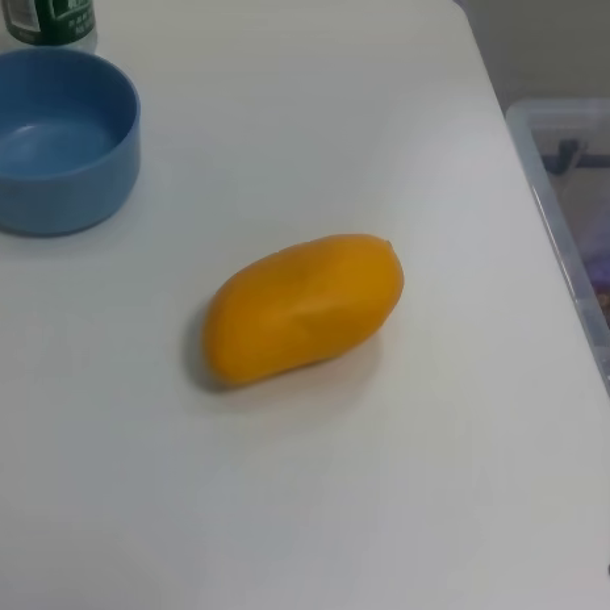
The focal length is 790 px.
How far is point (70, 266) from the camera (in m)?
0.468
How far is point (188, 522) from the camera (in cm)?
38.0
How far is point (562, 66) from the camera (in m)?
0.702
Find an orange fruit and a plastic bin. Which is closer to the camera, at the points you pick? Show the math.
Orange fruit: at (303, 306), depth ~ 40.0 cm
Plastic bin: at (594, 172), depth ~ 62.3 cm
Comparison: 40.0 < 62.3
Closer: orange fruit
